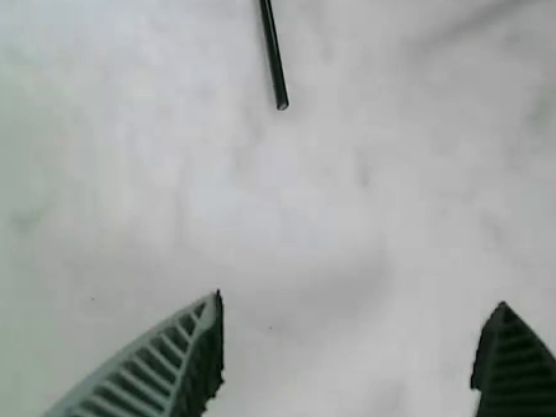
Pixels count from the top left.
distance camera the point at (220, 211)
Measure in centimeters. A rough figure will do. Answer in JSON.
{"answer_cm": 17}
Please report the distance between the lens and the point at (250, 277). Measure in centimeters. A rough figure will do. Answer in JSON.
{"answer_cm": 16}
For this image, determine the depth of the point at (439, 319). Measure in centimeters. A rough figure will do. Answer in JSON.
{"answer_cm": 15}
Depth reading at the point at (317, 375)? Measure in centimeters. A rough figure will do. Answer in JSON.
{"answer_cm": 16}
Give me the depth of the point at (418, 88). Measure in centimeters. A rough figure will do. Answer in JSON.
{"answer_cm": 16}
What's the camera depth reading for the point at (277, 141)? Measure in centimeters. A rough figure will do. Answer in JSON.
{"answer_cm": 17}
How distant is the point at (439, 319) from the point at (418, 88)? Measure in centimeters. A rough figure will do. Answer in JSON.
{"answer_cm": 6}
